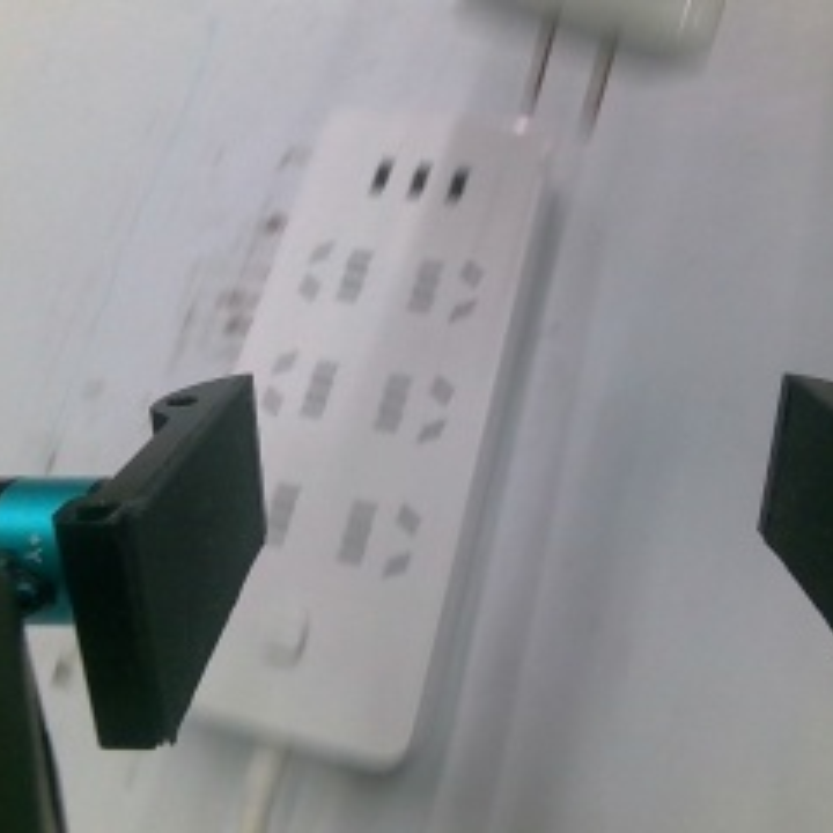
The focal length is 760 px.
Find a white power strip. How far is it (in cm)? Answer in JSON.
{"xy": [380, 348], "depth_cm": 24.4}
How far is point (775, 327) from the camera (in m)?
0.26
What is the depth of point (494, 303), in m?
0.24
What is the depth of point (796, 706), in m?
0.22
